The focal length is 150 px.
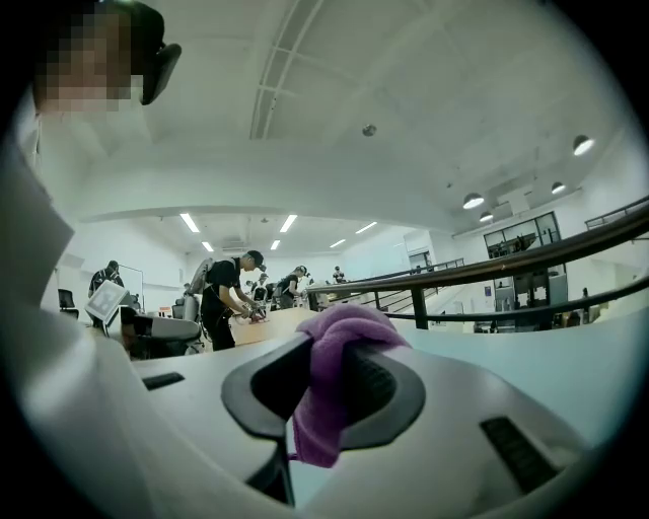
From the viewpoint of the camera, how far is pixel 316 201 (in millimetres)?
2413

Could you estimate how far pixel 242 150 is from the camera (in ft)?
6.300

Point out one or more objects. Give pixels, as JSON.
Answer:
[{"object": "cloth", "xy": [331, 390]}]

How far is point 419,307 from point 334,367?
2.840ft

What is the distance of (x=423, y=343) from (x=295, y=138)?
3.205m

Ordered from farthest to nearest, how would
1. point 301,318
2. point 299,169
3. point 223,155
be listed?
point 299,169
point 223,155
point 301,318

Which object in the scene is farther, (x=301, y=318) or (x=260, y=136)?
(x=260, y=136)

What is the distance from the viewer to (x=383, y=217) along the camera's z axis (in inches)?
122.47

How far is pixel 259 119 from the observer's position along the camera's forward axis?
5.593 feet

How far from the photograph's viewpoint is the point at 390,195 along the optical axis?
3277mm

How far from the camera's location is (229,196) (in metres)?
1.775

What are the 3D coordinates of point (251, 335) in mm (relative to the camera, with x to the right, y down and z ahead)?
(-531, 579, 974)

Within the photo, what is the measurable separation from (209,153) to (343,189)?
7.520 feet

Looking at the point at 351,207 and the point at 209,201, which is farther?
the point at 351,207

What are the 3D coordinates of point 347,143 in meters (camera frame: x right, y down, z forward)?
(0.410, -2.075, 2.439)

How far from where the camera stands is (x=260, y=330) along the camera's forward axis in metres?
1.077

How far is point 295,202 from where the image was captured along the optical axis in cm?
223.0

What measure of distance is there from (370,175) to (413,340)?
3.290 meters
